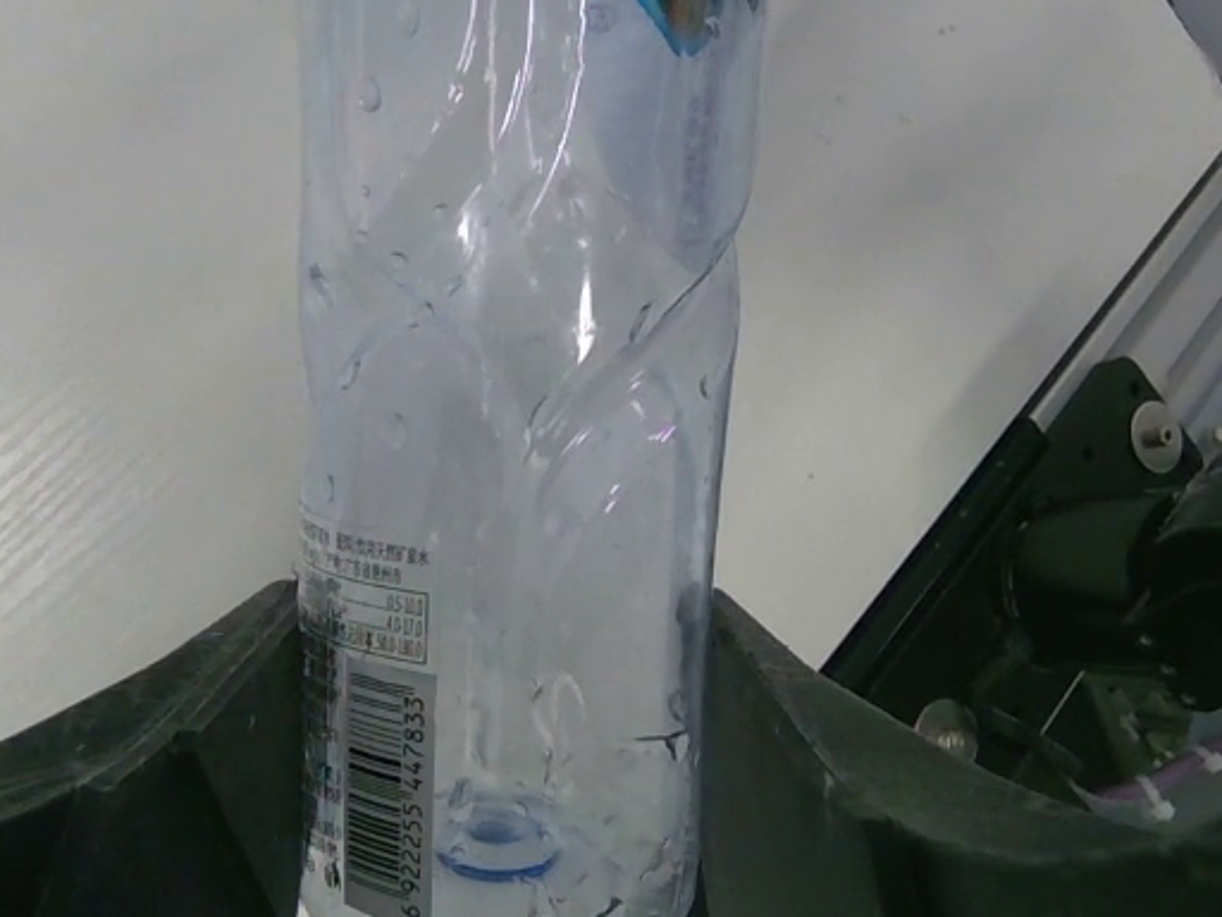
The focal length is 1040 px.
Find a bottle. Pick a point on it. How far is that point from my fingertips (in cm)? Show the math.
Where the fingertips would meet: at (506, 602), depth ~ 14.9 cm
Bottle: at (528, 32), depth ~ 10.1 cm
Forward = object depth - fingertip depth = 10.1 - 14.9 = -4.8 cm
Right of the fingertips ~ 0.4 cm
Down from the fingertips ~ -6.1 cm
Total distance = sqrt(forward**2 + right**2 + down**2) = sqrt((-4.8)**2 + 0.4**2 + (-6.1)**2) = 7.8 cm
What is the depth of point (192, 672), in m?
0.104
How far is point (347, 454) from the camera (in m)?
0.112
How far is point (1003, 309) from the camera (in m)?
0.414
